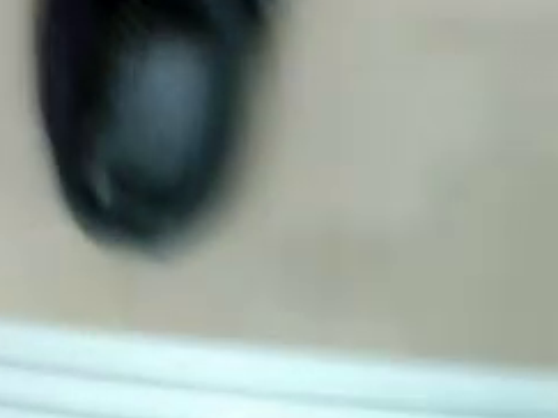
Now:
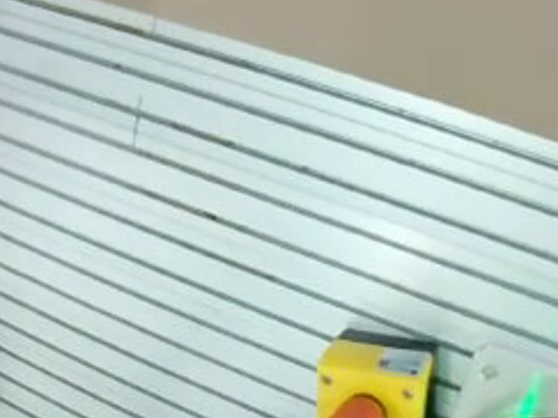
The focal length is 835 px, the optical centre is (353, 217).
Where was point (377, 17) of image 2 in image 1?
[521, 313]
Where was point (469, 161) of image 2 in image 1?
[533, 399]
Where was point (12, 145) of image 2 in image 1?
out of view
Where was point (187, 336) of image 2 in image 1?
out of view
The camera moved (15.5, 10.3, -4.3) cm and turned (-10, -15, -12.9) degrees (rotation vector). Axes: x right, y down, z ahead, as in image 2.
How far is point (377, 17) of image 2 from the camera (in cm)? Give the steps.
In image 1: (521, 313)
Lens distortion: small
Corrected for the turn = (521, 313) rotated by (10, 15, 12.9) degrees = (751, 233)
Shift in x = 751 - 377 = 374 px
Pixels from centre = 751 - 353 = 398 px
Depth = (focal length · move right - pixels from centre · move ahead) / shift = (835 · 15.5 - 398 · (-4.3)) / 374 = (12942.5 - (-1711.4)) / 374 = 14653.9 / 374 = 39.2 cm
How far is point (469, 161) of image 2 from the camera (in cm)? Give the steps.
In image 1: (533, 399)
Lens distortion: small
Corrected for the turn = (533, 399) rotated by (10, 15, 12.9) degrees = (738, 323)
Shift in x = 738 - 469 = 269 px
Pixels from centre = 738 - 353 = 385 px
Depth = (focal length · move right - pixels from centre · move ahead) / shift = (835 · 15.5 - 385 · (-4.3)) / 269 = (12942.5 - (-1655.5)) / 269 = 14598 / 269 = 54.3 cm
